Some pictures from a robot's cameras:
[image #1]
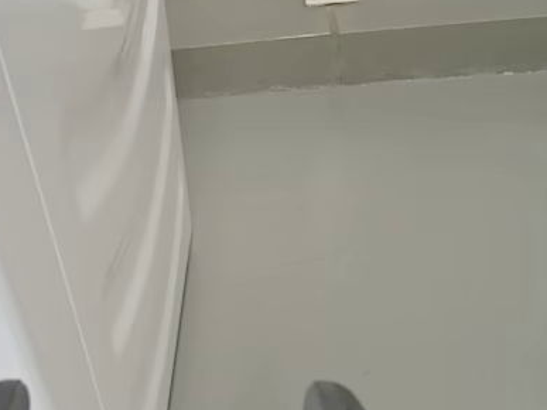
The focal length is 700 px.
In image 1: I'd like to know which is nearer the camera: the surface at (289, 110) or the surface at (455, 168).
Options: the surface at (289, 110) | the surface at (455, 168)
the surface at (455, 168)

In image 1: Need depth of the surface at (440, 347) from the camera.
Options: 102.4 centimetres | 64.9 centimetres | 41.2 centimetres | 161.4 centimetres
64.9 centimetres

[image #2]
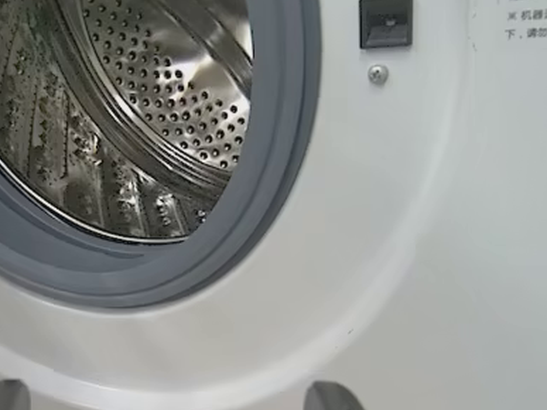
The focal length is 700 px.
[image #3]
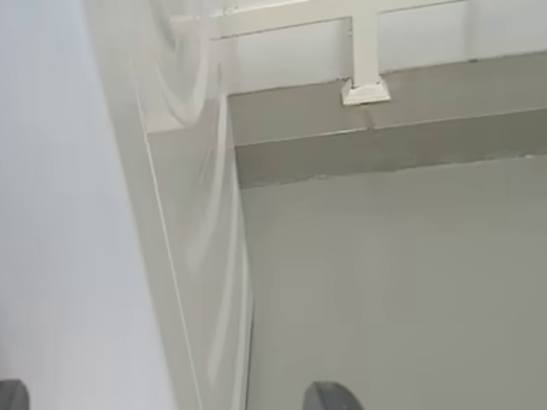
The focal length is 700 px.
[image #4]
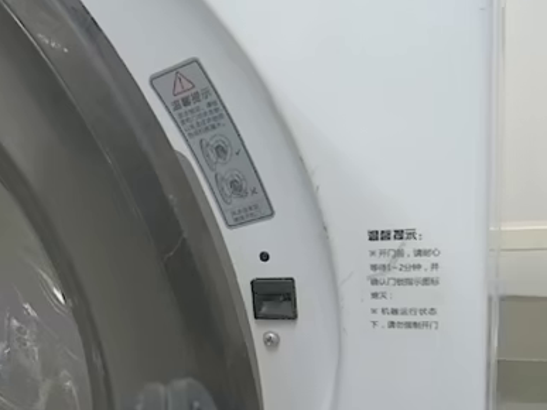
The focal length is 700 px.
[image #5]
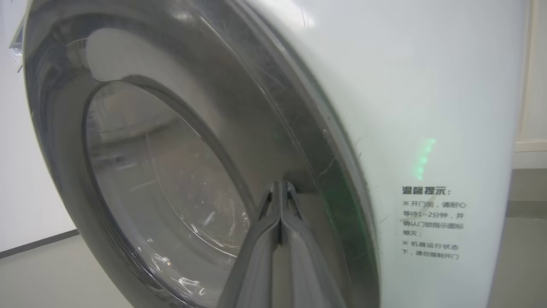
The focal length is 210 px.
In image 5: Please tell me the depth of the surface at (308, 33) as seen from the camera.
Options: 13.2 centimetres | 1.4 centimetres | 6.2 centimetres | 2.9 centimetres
13.2 centimetres

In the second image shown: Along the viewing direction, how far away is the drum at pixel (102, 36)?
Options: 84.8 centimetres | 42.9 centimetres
84.8 centimetres

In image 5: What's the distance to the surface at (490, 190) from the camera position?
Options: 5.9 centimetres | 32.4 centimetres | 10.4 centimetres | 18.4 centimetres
10.4 centimetres

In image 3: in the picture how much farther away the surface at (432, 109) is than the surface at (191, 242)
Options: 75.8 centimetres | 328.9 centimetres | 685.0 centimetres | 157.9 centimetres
75.8 centimetres

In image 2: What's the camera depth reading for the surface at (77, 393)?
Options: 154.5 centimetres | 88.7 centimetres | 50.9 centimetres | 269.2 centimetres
50.9 centimetres

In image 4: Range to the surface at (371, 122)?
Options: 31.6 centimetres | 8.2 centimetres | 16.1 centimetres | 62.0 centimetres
31.6 centimetres

